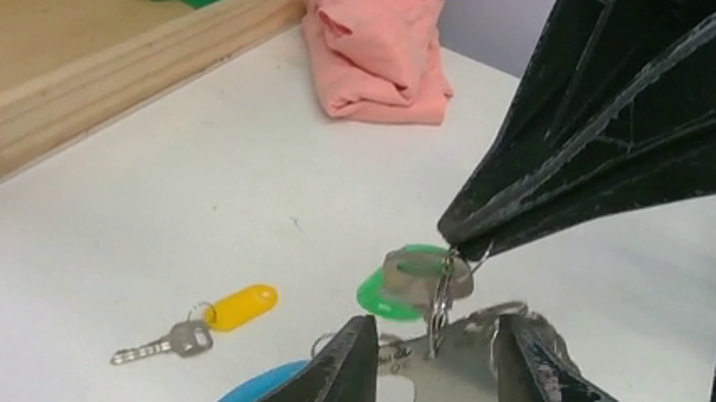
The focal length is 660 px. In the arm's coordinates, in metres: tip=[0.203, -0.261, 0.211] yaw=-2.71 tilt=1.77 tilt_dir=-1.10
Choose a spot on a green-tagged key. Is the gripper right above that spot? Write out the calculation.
Green-tagged key: at (410, 285)
Spot straight below the gripper: below the picture
Error right in the picture ≈ -0.005 m
Error up in the picture ≈ 0.024 m
Picture right, in the arm's axes = (cos(yaw), sin(yaw)) = (cos(-2.71), sin(-2.71)) = (-0.908, -0.418)
Picture up, in the arm's axes = (-sin(yaw), cos(yaw)) = (0.418, -0.908)
Move = error right × picture right + error up × picture up = -0.005 × (-0.908, -0.418) + 0.024 × (0.418, -0.908) = (0.015, -0.020) m
Goal = tip + move = (0.203, -0.261) + (0.015, -0.020) = (0.218, -0.281) m
Distance to move = √(0.015² + (-0.020)²) = 0.025 m
Lined up (within 0.02 m)? 0.025 ≥ 0.02, so no
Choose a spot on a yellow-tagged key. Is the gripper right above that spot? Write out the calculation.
Yellow-tagged key: at (217, 315)
Spot straight below the gripper: below the picture
Error right in the picture ≈ -0.098 m
Error up in the picture ≈ 0.170 m
Picture right, in the arm's axes = (cos(yaw), sin(yaw)) = (cos(-2.71), sin(-2.71)) = (-0.908, -0.418)
Picture up, in the arm's axes = (-sin(yaw), cos(yaw)) = (0.418, -0.908)
Move = error right × picture right + error up × picture up = -0.098 × (-0.908, -0.418) + 0.170 × (0.418, -0.908) = (0.160, -0.113) m
Goal = tip + move = (0.203, -0.261) + (0.160, -0.113) = (0.363, -0.374) m
Distance to move = √(0.160² + (-0.113)²) = 0.196 m
Lined up (within 0.02 m)? 0.196 ≥ 0.02, so no
